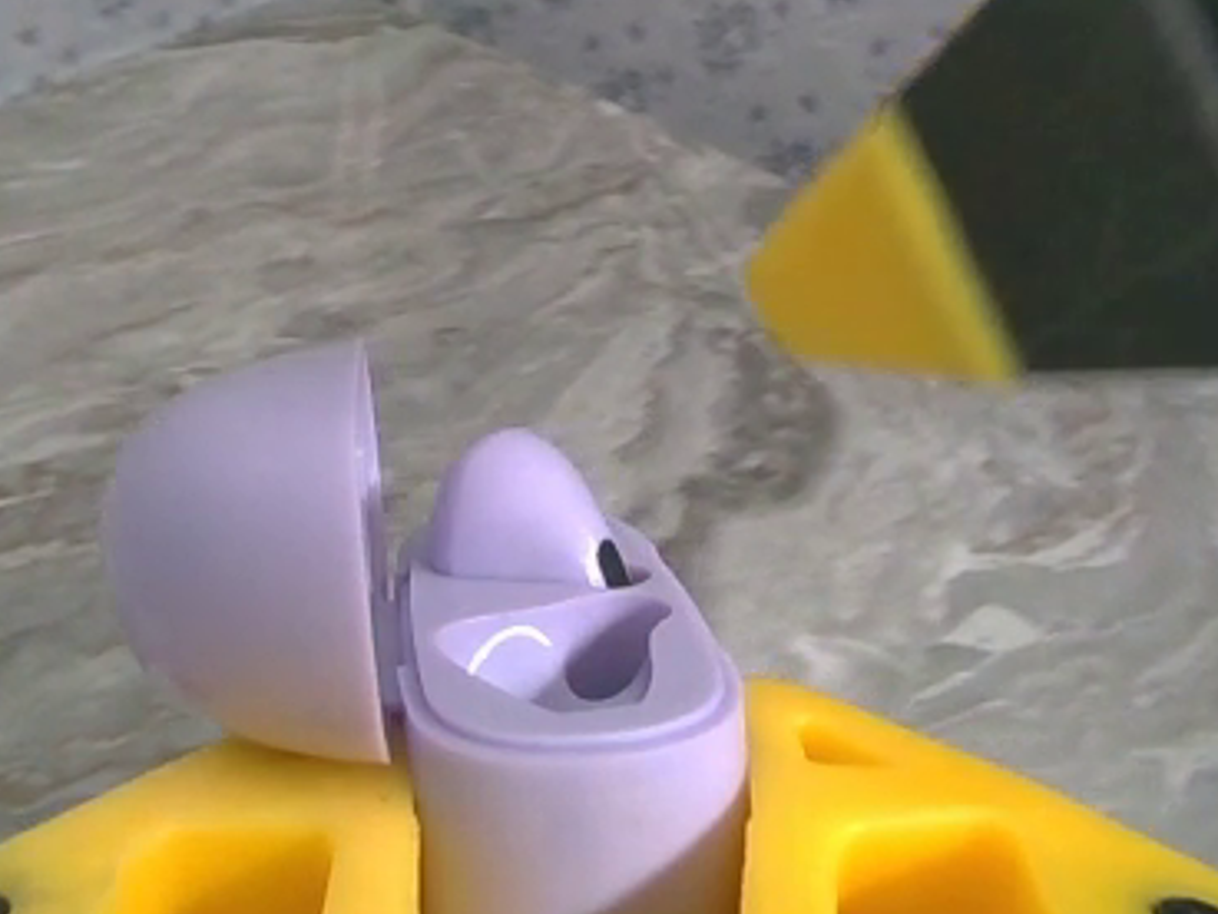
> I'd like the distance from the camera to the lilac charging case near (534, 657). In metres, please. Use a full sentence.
The distance from the camera to the lilac charging case near (534, 657) is 0.078 m.
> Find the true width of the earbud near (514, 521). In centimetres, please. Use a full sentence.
The physical width of the earbud near (514, 521) comes out to 1.1 cm.
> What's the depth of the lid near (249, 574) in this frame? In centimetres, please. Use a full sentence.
In this image, the depth of the lid near (249, 574) is roughly 7.0 cm.
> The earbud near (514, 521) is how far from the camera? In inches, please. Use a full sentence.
The camera is separated from the earbud near (514, 521) by 3.4 in.
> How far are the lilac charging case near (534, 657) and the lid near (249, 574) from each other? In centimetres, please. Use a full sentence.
The vector from the lilac charging case near (534, 657) to the lid near (249, 574) has a length of 1.8 cm.
